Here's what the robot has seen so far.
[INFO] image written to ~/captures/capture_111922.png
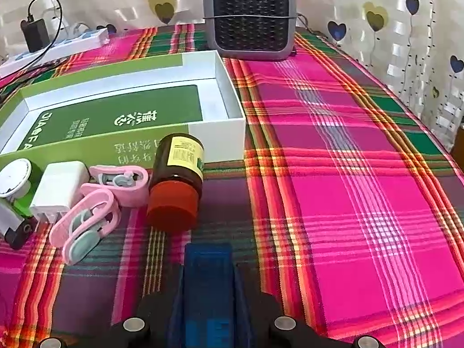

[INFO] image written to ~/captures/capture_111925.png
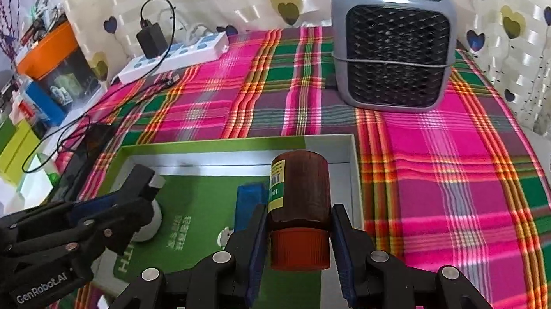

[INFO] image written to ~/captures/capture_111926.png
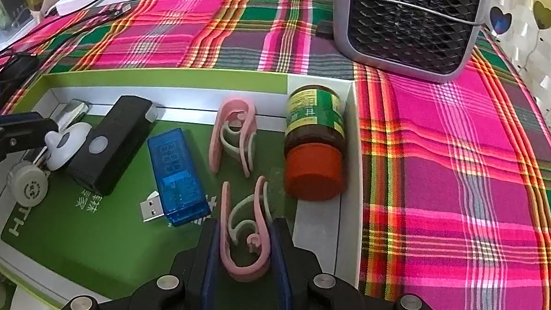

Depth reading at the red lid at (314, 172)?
12.2 cm
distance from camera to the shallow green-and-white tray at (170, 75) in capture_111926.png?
17.0 cm
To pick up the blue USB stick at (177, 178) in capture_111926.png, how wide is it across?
2.1 cm
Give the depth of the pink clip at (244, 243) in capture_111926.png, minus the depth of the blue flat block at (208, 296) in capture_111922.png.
2.1 cm
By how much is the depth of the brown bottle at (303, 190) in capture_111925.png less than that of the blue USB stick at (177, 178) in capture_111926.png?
3.4 cm
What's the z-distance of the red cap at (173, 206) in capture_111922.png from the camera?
13.7 cm
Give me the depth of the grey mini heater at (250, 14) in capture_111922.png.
27.6 cm
